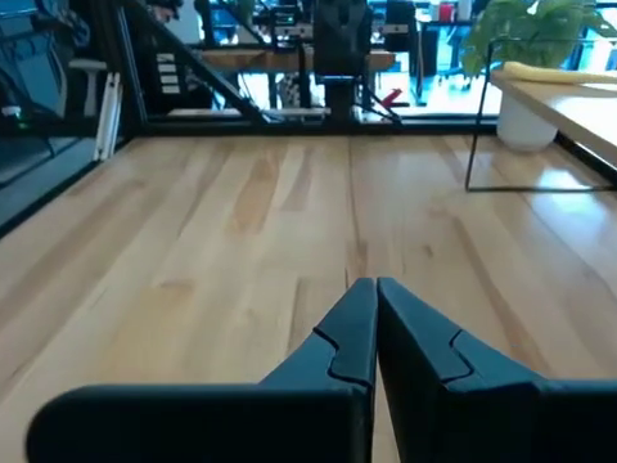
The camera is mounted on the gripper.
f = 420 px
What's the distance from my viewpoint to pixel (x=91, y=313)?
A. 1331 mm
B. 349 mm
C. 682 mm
B. 349 mm
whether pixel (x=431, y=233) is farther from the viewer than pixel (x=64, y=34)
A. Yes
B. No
B. No
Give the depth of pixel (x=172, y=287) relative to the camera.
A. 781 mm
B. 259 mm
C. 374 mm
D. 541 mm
C. 374 mm
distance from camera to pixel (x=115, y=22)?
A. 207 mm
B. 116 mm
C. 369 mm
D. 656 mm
D. 656 mm
